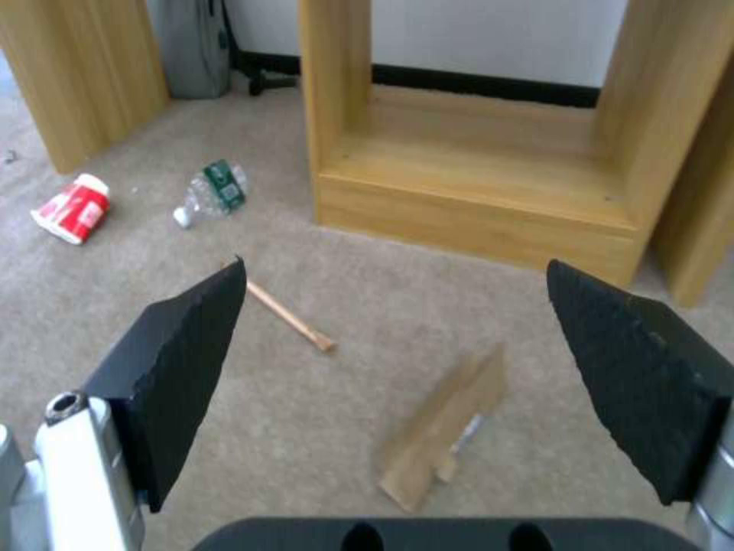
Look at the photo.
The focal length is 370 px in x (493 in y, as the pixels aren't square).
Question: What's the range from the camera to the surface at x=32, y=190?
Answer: 849mm

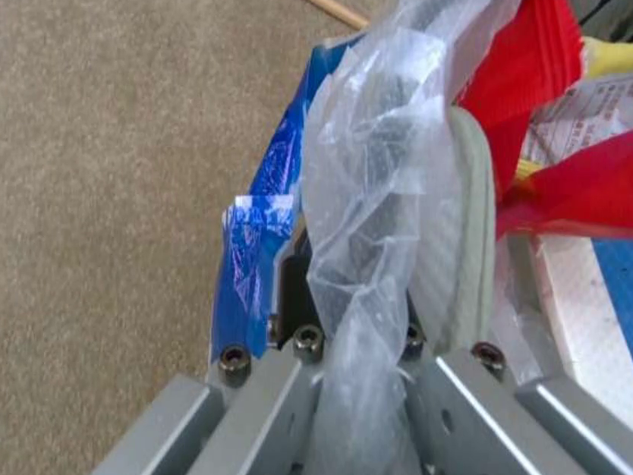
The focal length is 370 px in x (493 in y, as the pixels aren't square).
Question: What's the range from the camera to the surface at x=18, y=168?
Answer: 356mm

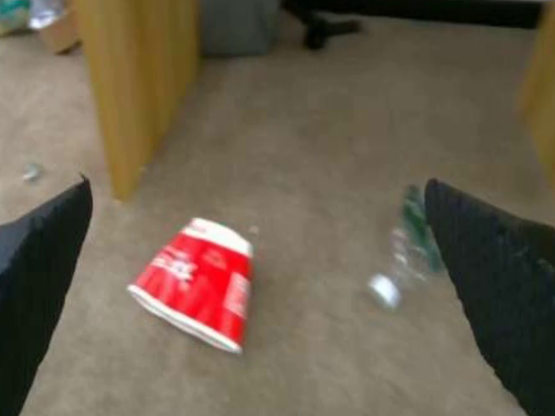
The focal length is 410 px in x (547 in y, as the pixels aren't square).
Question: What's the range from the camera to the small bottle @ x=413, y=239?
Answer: 554mm

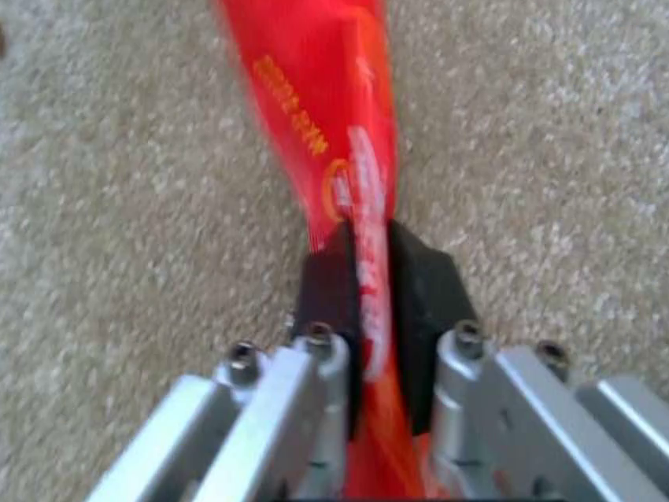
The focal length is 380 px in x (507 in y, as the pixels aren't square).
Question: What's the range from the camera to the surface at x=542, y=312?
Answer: 120mm

